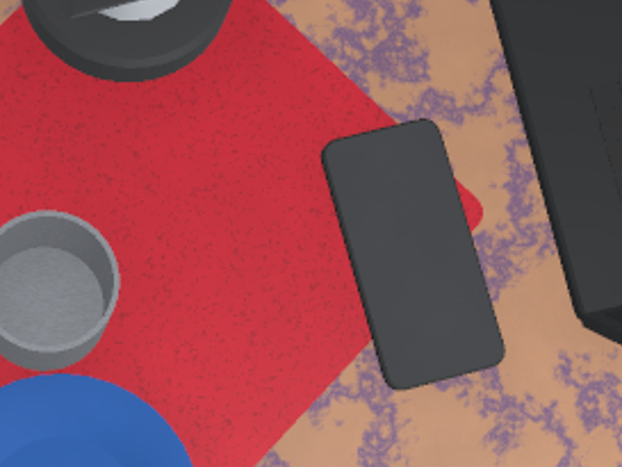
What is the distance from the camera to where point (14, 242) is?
2.568 feet

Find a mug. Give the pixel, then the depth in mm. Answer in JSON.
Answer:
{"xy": [35, 288], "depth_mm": 815}

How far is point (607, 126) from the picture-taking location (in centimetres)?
89.9

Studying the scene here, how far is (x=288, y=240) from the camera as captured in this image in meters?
0.855

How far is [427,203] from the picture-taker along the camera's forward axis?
34.20 inches
